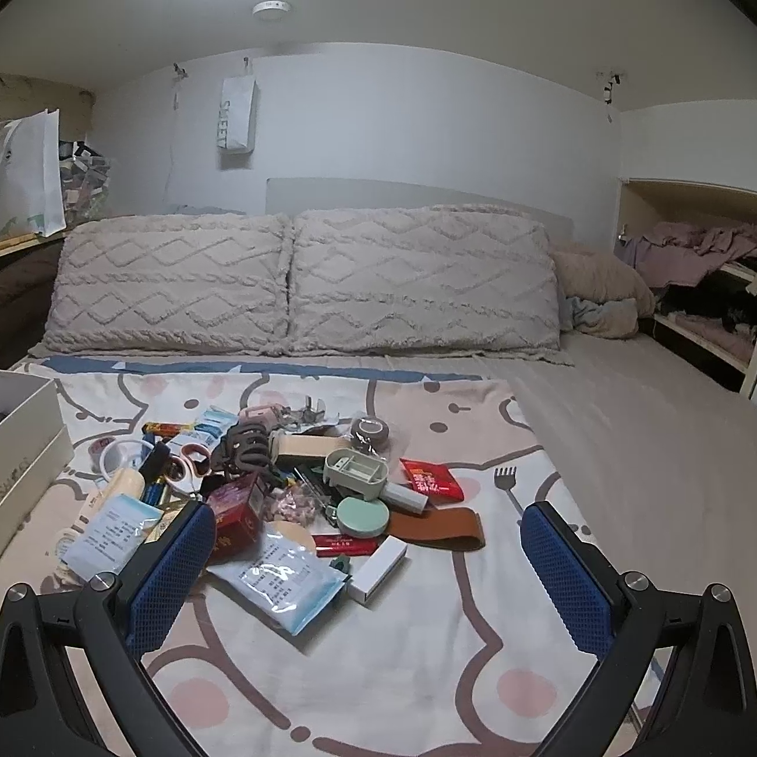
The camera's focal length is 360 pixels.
The round green case — how wide is it in reality? [m]
Something like 0.049 meters.
How much distance separates the camera from the round green case? [m]
The depth is 0.322 meters.
What's the camera's distance to the brown strap? [m]
Maybe 0.321 meters.
